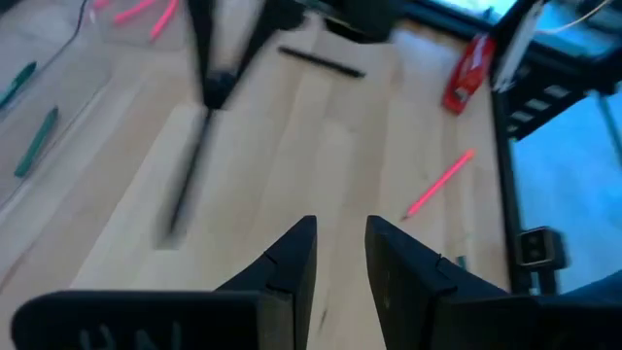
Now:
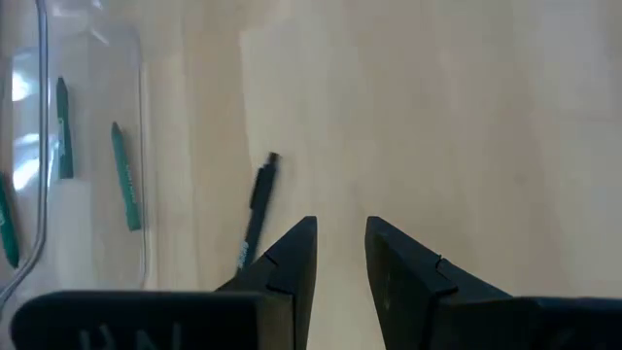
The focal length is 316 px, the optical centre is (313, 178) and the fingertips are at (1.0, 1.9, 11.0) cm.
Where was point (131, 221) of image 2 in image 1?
[20, 170]
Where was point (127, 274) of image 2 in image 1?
out of view
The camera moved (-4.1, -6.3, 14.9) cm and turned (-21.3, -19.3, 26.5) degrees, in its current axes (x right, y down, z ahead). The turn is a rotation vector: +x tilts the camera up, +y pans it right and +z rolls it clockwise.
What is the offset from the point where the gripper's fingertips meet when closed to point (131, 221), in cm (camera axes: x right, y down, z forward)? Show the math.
In image 1: (20, 170)
Lens distortion: small
Without the rotation = (20, 170) rotated by (21.3, 19.3, -26.5) degrees = (169, 153)
Shift in y = 153 - 221 = -68 px
Pixels from centre = 153 - 178 = -25 px
Depth = (focal length * move down - pixels from centre * move ahead) / shift = (316 * (-6.3) - (-25) * 14.9) / (-68) = (-1990.8 - (-372.5)) / (-68) = -1618.3 / (-68) = 23.8 cm
Right of the camera ~ -13.9 cm
Down from the camera ~ 3.3 cm
From the fingertips = (right, down, depth) - fingertips = (-13.9, 3.3, 23.8) - (1.0, 1.9, 11.0) = (-14.9, 1.4, 12.8) cm
If I closed now, would that point be between the fingertips? no
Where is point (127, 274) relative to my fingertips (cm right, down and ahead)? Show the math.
In image 1: out of view, so can't triangulate
Depth by eye ~ 24.3 cm
Right of the camera ~ -14.5 cm
Down from the camera ~ 7.5 cm
From the fingertips = (right, down, depth) - fingertips = (-14.5, 7.5, 24.3) - (1.0, 1.9, 11.0) = (-15.5, 5.6, 13.3) cm
If I closed now, would that point be between the fingertips? no
